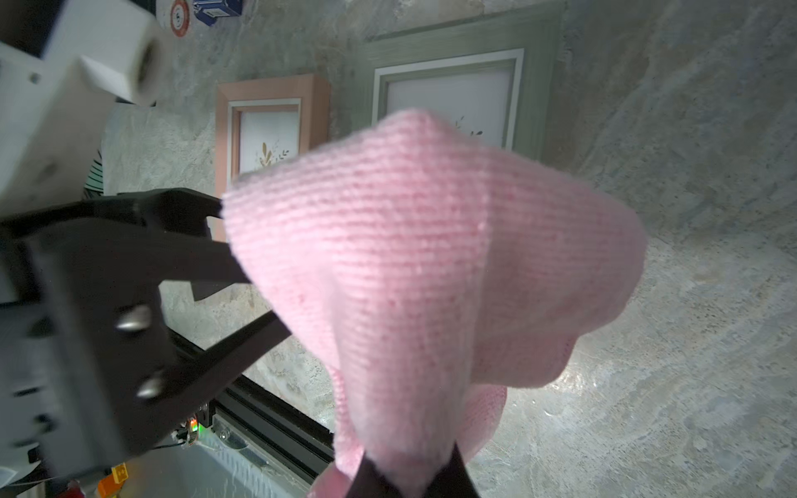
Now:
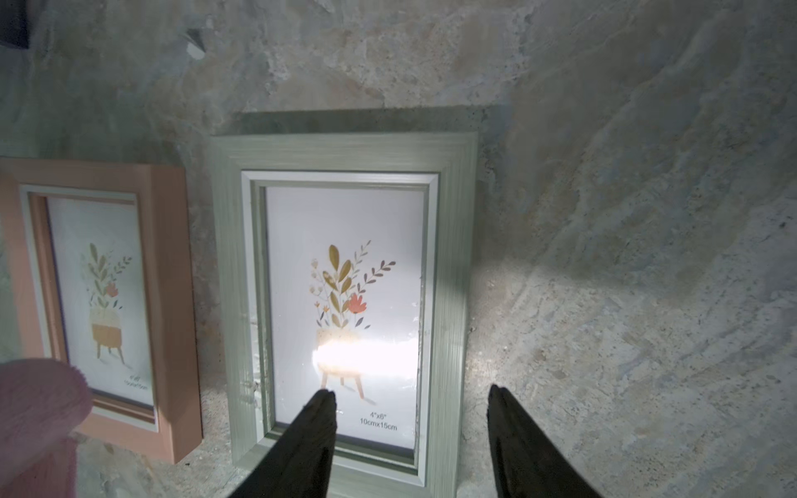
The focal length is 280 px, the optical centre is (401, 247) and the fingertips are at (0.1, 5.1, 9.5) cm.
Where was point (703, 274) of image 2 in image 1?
[773, 119]
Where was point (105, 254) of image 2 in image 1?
[271, 149]
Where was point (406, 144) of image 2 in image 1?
[500, 27]
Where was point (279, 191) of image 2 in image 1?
[398, 85]
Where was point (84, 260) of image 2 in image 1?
[257, 155]
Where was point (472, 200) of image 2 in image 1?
[550, 68]
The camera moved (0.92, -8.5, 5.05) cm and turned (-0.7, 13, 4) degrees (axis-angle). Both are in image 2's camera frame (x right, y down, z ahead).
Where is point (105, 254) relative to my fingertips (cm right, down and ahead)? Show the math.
Match in image 1: (271, 149)
Lens distortion: small, but non-square pixels can throw off triangulation
Estimated depth ~ 18.3 cm
Right of the camera ~ -19.5 cm
Down from the camera ~ 0.4 cm
From the fingertips = (right, down, depth) - fingertips = (-19.5, 0.4, 18.3) - (0.1, 5.1, 9.5) = (-19.6, -4.7, 8.8) cm
If I closed now, would that point be between the fingertips? no
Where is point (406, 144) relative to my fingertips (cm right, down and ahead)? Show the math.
Match in image 1: (500, 27)
Lens distortion: small, but non-square pixels can throw off triangulation
Estimated depth ~ 13.2 cm
Right of the camera ~ 0.2 cm
Down from the camera ~ -4.5 cm
From the fingertips = (right, down, depth) - fingertips = (0.2, -4.5, 13.2) - (0.1, 5.1, 9.5) = (0.1, -9.6, 3.7) cm
If I closed now, would that point be between the fingertips? no
